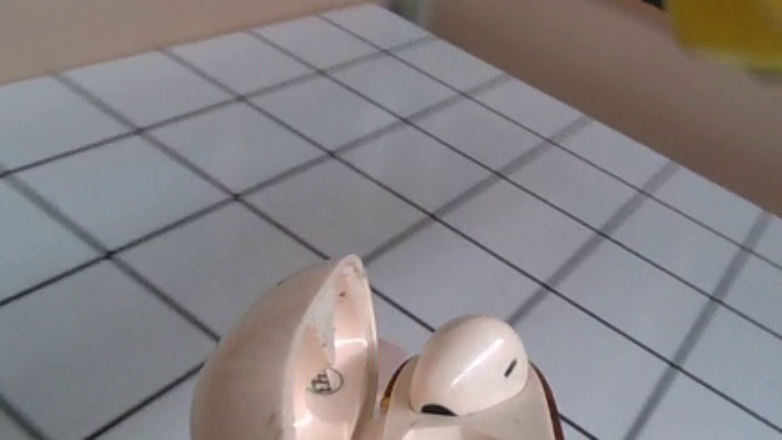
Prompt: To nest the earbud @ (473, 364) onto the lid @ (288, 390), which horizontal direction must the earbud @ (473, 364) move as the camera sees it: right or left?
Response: left

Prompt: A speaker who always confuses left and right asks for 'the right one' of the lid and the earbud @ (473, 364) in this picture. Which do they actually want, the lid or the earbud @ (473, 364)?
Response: the lid

